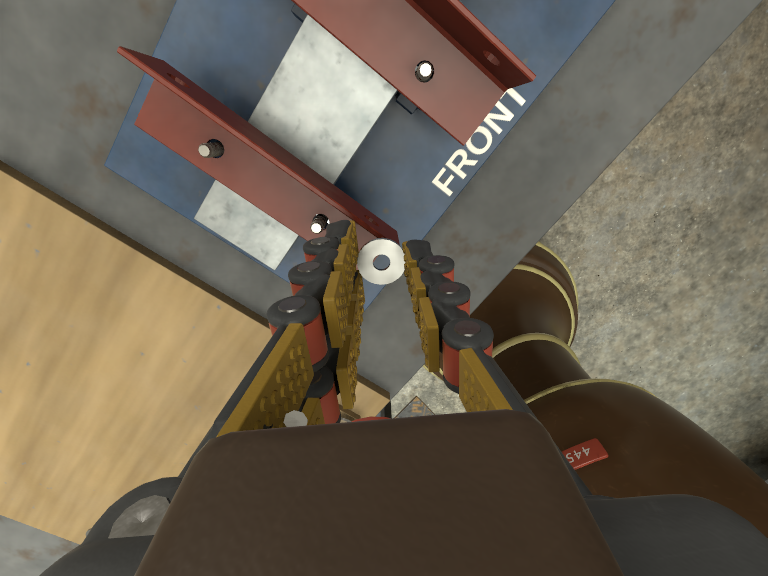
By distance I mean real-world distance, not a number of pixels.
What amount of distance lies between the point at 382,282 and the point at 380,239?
0.075 ft

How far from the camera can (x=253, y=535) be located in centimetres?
2.5

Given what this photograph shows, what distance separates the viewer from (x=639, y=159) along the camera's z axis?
1.103 m

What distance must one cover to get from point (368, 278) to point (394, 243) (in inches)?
0.88

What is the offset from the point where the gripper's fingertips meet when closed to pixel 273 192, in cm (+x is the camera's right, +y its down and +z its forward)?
(-6.8, -5.4, 6.0)

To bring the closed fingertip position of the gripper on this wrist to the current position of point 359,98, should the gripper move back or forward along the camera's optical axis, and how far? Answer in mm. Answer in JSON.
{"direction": "forward", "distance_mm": 44}

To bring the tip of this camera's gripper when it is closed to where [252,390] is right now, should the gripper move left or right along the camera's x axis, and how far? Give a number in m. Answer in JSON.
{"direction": "left", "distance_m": 0.026}

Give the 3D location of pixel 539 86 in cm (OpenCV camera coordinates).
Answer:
(10.6, -13.7, 25.2)

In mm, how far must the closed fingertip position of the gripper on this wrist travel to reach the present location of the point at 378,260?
130

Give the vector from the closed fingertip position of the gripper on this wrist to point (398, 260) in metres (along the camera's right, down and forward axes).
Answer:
(0.008, -0.008, 0.012)

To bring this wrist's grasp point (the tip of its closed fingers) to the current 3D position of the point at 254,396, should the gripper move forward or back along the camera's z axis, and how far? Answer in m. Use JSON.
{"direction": "back", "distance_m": 0.095}

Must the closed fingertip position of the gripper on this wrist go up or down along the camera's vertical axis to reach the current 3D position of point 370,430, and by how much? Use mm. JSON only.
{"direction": "down", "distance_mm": 17}

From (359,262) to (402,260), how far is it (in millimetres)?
21

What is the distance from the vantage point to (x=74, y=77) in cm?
25.2

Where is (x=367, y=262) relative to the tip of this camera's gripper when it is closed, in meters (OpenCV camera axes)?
(-0.007, -0.007, 0.012)

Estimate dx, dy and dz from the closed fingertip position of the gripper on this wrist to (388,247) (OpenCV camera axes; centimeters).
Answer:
(0.3, -1.4, 0.8)

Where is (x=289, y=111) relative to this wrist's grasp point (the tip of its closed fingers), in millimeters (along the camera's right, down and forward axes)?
(-54, -97, 45)

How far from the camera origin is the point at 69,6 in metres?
0.236

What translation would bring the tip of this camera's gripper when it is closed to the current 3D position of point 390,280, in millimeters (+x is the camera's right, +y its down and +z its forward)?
(4, 1, 17)

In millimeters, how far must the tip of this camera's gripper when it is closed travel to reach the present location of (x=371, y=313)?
159
